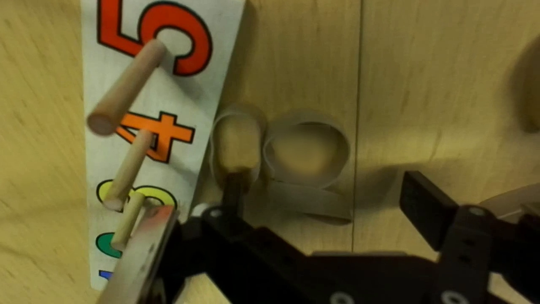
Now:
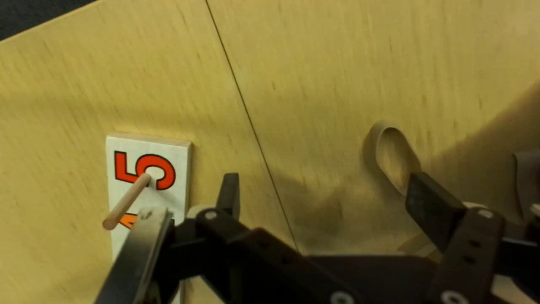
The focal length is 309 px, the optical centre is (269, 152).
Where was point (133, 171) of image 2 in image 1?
[133, 33]
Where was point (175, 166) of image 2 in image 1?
[215, 34]
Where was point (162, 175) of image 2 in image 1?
[187, 49]
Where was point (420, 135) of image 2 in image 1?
out of view
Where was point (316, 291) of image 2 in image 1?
on the gripper
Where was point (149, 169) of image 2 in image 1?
[164, 33]
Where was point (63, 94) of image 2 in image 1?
out of view
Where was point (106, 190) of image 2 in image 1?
[78, 62]
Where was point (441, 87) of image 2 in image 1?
out of view
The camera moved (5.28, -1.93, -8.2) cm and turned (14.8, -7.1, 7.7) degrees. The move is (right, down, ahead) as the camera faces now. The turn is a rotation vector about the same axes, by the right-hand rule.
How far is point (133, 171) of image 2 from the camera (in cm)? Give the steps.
In image 1: (133, 33)
Lens distortion: small
Without the rotation = (133, 33) rotated by (-14.8, 7.1, -7.7) degrees = (174, 136)
Parallax in x = 174 - 133 = 41 px
Pixels from centre = 174 - 269 = -95 px
Depth = (focal length * move right - pixels from centre * move ahead) / parallax = (309 * 5.28 - (-95) * (-8.2)) / 41 = (1631.52 - 779) / 41 = 852.52 / 41 = 20.8 cm
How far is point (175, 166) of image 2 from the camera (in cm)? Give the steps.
In image 1: (215, 34)
Lens distortion: small
Without the rotation = (215, 34) rotated by (-14.8, 7.1, -7.7) degrees = (247, 125)
Parallax in x = 247 - 175 = 72 px
Pixels from centre = 247 - 269 = -22 px
Depth = (focal length * move right - pixels from centre * move ahead) / parallax = (309 * 5.28 - (-22) * (-8.2)) / 72 = (1631.52 - 180.4) / 72 = 1451.12 / 72 = 20.2 cm
